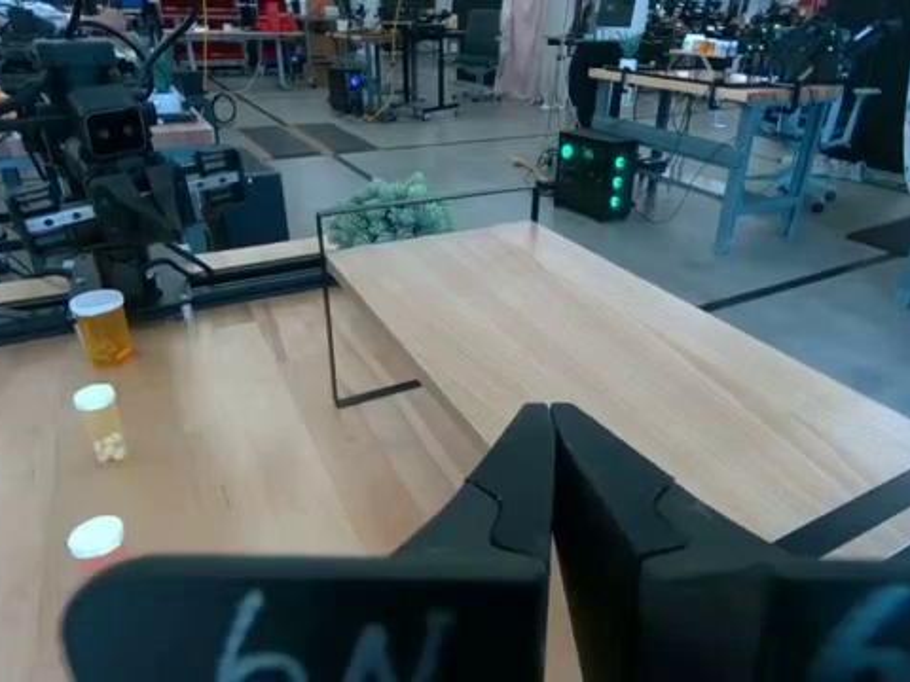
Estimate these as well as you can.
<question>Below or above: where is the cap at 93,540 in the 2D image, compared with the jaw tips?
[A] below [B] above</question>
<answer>A</answer>
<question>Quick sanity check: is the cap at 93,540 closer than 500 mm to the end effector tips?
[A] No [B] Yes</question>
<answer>B</answer>
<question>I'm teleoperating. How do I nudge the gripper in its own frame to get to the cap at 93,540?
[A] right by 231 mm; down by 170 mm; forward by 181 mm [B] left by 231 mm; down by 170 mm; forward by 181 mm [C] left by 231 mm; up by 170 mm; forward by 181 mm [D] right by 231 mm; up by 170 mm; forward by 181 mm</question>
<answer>B</answer>
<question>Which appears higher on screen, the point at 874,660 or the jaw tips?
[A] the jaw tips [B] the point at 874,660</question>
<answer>A</answer>
